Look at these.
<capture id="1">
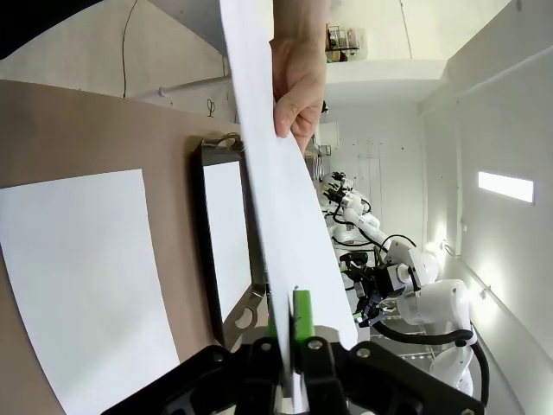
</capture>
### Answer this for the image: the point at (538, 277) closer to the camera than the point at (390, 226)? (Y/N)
Y

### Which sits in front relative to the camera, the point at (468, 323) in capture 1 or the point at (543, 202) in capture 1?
the point at (468, 323) in capture 1

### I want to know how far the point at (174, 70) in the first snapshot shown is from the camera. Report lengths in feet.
around 6.3ft

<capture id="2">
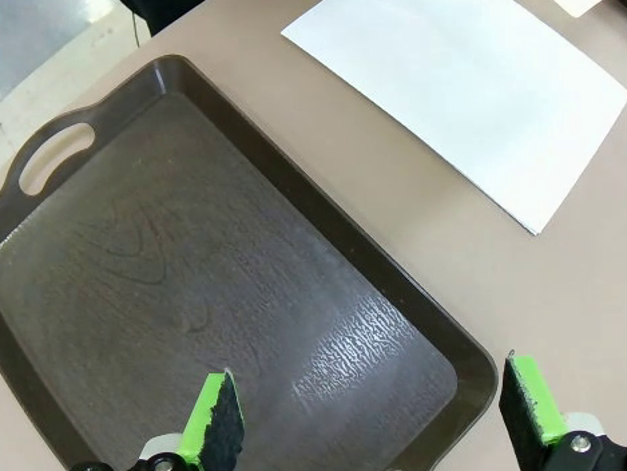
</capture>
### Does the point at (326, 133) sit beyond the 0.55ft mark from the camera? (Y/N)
Y

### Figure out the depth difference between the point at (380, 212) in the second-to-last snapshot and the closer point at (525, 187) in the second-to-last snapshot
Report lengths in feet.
around 9.7ft

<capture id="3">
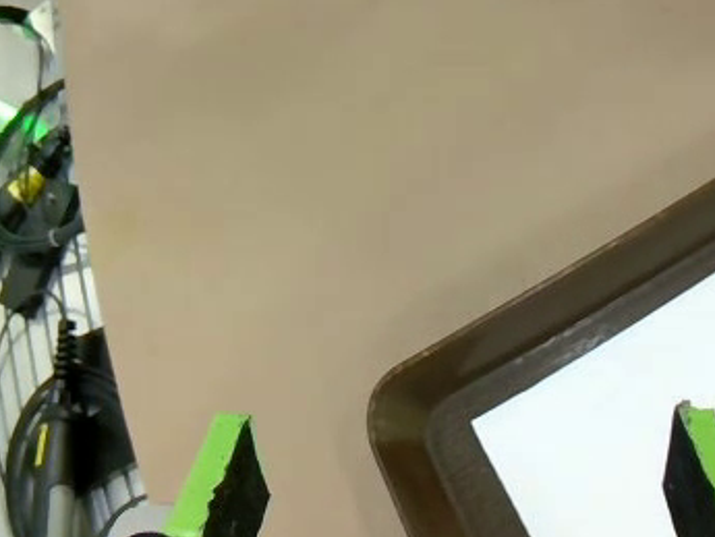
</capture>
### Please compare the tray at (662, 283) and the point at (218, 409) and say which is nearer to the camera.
the tray at (662, 283)

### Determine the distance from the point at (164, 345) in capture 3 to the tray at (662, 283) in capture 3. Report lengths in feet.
around 1.0ft

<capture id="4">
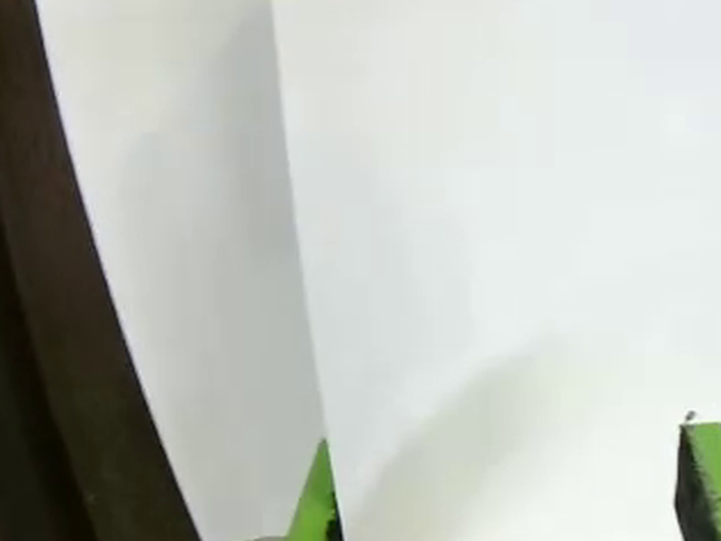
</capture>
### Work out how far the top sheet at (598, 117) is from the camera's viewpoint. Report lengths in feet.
around 0.7ft

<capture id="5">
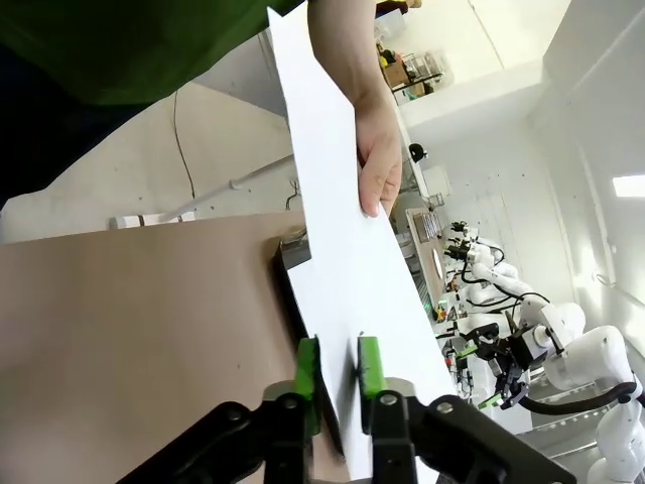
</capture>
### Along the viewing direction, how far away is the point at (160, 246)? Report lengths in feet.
around 1.1ft

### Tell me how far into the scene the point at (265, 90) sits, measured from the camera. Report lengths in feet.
around 9.0ft

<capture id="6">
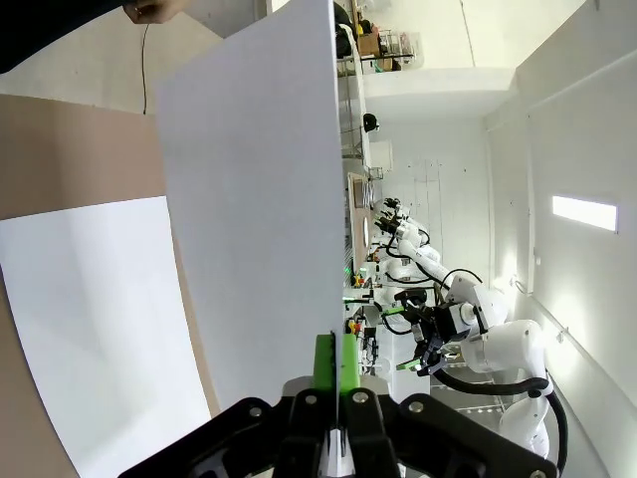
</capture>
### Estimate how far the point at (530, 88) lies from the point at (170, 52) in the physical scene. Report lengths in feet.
around 10.7ft

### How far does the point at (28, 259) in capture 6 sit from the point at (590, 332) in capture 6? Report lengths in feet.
around 10.8ft

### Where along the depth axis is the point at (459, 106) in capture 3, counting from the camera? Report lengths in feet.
around 1.4ft

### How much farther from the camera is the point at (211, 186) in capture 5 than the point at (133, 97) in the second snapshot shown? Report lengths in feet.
4.6ft

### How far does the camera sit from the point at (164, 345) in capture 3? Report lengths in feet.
around 1.6ft

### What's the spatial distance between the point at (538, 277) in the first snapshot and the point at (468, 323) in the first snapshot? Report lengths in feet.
around 6.9ft

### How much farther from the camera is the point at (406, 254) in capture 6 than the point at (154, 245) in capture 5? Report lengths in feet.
6.3ft

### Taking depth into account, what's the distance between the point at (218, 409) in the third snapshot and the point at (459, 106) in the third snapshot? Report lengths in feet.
around 0.8ft

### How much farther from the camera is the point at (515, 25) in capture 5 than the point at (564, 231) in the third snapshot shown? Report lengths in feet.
9.5ft

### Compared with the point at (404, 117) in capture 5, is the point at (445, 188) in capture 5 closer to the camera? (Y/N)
N

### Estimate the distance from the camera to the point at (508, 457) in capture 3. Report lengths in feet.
around 1.2ft

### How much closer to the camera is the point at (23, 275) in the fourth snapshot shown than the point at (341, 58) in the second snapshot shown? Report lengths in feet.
0.8ft

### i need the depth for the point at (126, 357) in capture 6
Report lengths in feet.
around 0.9ft

